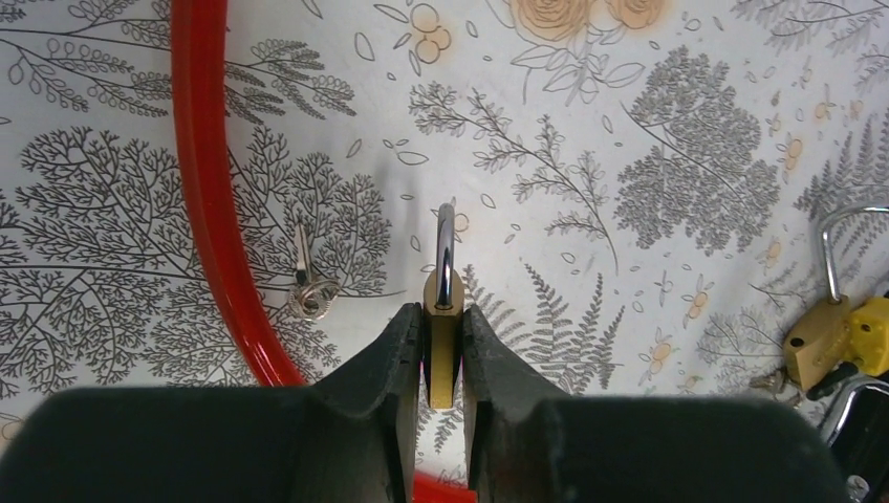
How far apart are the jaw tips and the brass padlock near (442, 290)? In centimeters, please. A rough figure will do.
It measures 2 cm.

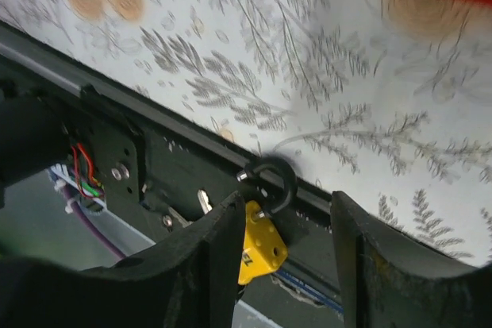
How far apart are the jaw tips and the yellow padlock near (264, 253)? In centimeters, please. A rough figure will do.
It measures 8 cm.

